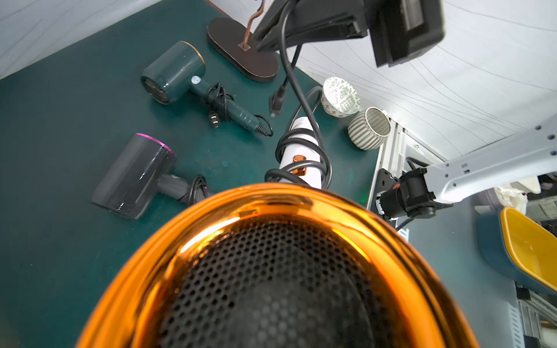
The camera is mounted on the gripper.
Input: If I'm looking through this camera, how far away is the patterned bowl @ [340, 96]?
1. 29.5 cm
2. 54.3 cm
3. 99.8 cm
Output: 2.
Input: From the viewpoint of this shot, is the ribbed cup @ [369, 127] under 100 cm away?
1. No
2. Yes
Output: 2.
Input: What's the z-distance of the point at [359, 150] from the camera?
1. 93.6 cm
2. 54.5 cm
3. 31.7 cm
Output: 2.
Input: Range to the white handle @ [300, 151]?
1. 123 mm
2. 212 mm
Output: 2.
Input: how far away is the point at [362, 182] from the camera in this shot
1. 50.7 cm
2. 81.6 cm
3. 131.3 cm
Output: 1.
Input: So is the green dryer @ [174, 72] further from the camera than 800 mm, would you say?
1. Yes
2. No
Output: 2.
